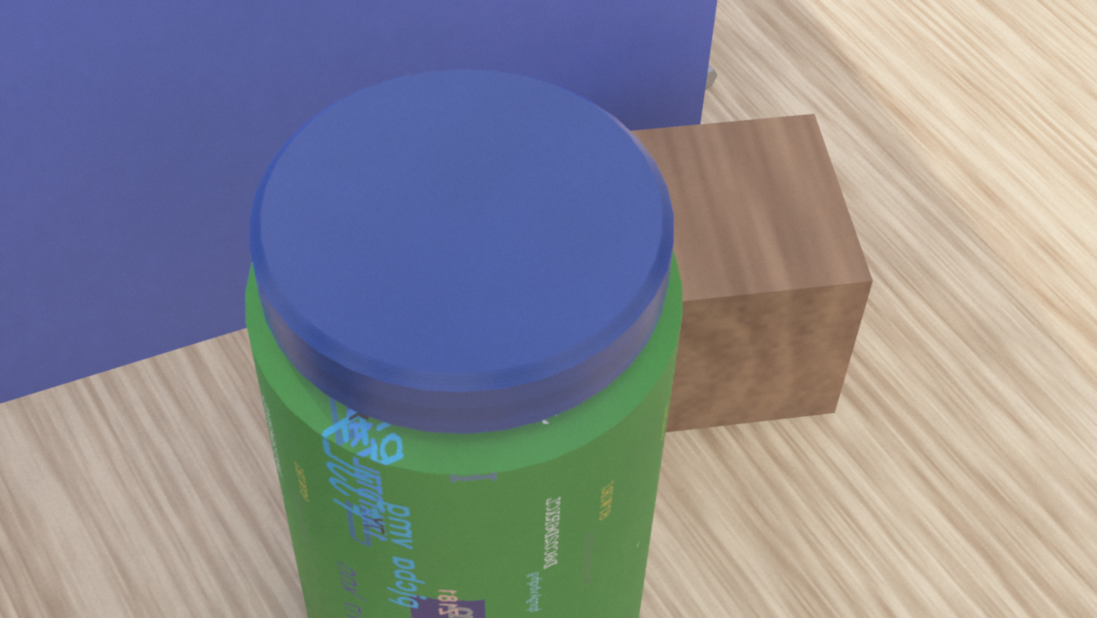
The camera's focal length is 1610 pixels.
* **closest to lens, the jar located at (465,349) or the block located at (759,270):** the jar
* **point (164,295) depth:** 40 centimeters
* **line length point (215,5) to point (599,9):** 10 centimeters
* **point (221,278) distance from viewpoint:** 41 centimeters
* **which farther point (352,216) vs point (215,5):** point (215,5)
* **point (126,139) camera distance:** 36 centimeters
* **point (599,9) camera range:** 39 centimeters
